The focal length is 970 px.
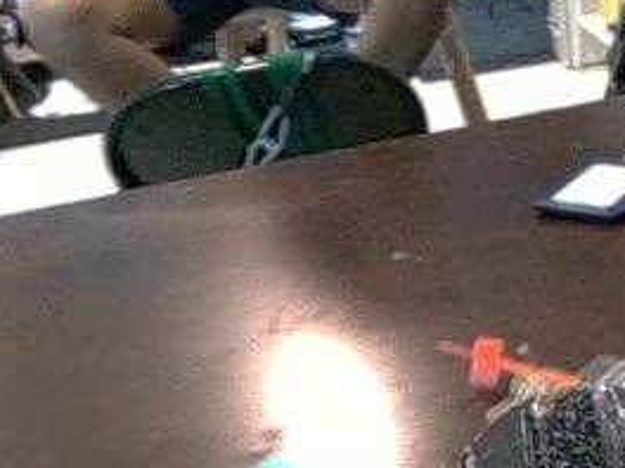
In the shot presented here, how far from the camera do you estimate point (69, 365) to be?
611 millimetres

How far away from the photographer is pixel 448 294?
23.11 inches

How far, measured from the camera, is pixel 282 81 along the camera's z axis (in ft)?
3.753

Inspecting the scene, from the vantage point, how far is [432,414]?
0.470m

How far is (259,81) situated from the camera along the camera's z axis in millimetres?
1144

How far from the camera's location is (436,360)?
51.7cm

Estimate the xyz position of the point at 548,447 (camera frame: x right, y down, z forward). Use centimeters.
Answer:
(2.2, 2.0, 8.8)

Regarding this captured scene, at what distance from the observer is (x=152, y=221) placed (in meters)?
0.852

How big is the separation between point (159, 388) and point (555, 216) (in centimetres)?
29.1

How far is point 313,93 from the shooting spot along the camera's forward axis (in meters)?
1.162

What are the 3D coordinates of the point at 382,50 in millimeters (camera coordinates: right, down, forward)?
(102, -259, 1414)

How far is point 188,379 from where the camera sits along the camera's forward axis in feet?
1.830

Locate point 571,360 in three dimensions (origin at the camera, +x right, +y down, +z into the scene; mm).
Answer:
(133, 65, 485)

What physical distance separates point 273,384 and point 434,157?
362 millimetres
